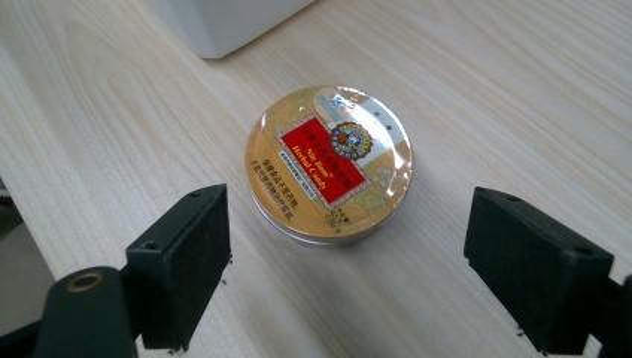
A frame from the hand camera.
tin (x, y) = <328, 166>
